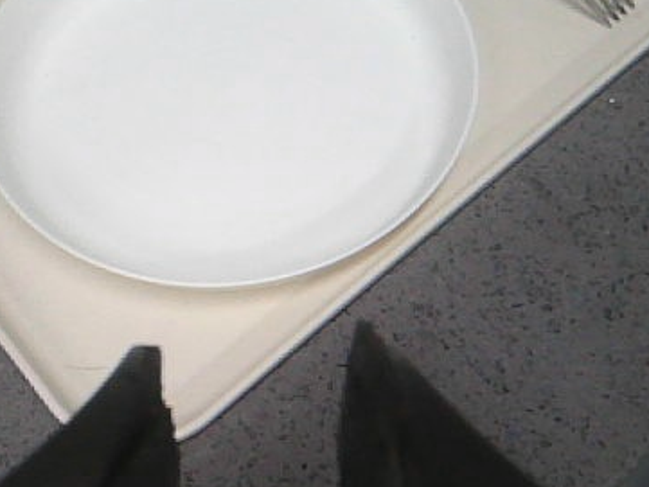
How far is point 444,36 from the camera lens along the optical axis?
1.098 feet

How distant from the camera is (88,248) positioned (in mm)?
296

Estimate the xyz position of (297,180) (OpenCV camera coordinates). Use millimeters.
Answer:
(-10, -23, 316)

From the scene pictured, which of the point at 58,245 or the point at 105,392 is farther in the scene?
the point at 58,245

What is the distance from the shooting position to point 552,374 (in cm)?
28.6

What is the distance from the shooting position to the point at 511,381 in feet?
0.934

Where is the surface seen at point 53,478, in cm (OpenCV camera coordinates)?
(-2.5, 2.2, 8.2)

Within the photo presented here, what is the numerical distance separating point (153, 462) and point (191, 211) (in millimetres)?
209

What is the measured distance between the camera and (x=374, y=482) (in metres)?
0.109

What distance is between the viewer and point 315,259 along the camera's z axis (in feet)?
0.972

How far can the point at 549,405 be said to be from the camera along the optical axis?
281 millimetres

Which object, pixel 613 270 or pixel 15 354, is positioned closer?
pixel 15 354

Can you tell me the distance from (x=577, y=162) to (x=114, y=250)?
168 mm

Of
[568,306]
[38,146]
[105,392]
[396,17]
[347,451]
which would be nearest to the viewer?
[105,392]

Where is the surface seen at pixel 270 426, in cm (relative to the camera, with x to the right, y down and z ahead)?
(-1.7, 5.7, 27.6)

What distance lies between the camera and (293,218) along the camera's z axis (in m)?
0.309

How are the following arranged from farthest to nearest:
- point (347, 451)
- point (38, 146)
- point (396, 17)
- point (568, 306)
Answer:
point (396, 17) → point (38, 146) → point (568, 306) → point (347, 451)

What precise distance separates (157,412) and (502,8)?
29.2 cm

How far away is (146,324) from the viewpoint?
29.1 cm

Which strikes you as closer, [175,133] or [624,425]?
[624,425]

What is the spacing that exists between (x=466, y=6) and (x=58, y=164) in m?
0.174

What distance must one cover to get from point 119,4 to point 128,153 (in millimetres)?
75

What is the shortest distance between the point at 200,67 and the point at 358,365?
0.782 feet
